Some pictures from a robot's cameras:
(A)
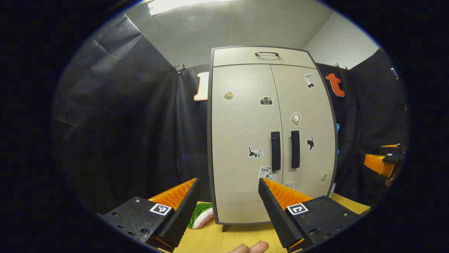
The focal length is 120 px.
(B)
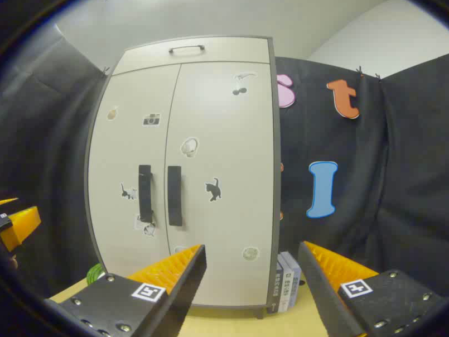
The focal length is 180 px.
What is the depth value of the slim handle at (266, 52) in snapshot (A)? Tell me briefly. The camera is 0.409 meters from the slim handle at (266, 52) in snapshot (A).
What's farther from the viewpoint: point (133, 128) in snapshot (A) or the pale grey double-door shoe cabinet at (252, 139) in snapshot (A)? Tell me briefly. point (133, 128) in snapshot (A)
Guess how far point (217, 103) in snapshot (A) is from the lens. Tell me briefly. Depth: 0.404 meters.
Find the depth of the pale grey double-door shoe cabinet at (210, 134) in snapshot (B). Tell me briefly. 0.420 meters.
